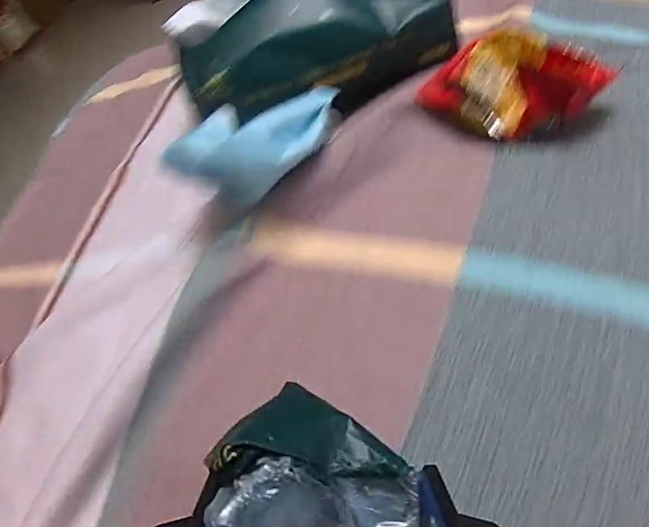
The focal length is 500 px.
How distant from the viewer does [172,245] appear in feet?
0.88

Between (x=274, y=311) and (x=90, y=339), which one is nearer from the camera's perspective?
(x=274, y=311)

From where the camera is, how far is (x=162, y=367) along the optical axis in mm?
217

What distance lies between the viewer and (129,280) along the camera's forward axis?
26.7 centimetres

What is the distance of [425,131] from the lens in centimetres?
24.9

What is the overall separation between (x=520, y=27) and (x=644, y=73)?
84mm

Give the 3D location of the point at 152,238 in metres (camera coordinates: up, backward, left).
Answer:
(0.018, -0.286, 0.102)

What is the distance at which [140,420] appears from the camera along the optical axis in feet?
0.70

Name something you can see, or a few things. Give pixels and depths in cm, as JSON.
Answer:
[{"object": "crumpled light-blue face mask", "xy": [254, 143], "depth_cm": 20.8}, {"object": "dark green tissue pack", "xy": [320, 21], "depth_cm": 24.6}]

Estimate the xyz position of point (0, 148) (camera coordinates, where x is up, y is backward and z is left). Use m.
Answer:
(0.702, -2.220, 1.722)

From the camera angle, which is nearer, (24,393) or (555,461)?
(555,461)

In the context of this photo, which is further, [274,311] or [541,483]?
[274,311]

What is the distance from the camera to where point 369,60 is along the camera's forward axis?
9.99 inches

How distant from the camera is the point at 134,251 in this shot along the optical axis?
11.28 inches

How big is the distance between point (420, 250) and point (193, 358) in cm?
11.4

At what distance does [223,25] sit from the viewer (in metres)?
0.26

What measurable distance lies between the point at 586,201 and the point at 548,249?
33 mm

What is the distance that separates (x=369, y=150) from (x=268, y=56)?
7.4cm
